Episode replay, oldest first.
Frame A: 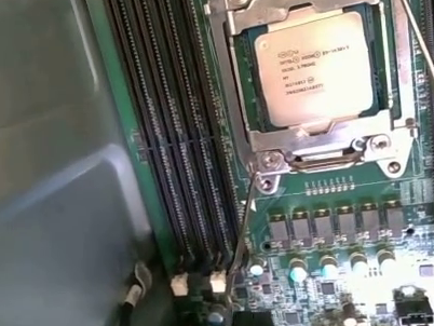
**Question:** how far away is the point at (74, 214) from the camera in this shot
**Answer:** roughly 166 millimetres

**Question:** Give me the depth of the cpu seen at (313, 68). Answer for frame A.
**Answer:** roughly 174 millimetres

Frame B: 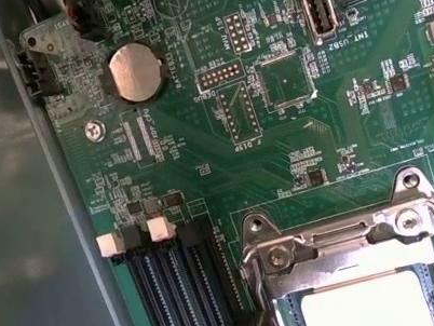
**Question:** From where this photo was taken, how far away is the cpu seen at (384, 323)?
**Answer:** roughly 148 millimetres

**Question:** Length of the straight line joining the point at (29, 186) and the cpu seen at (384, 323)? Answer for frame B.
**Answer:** roughly 135 millimetres

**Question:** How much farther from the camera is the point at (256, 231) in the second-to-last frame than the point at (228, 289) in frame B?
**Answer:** 48 millimetres

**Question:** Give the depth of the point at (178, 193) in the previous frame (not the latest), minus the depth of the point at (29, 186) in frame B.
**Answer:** 62 millimetres

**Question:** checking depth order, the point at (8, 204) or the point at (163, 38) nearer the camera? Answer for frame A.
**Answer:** the point at (8, 204)

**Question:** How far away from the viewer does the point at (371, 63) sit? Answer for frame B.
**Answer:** roughly 143 millimetres

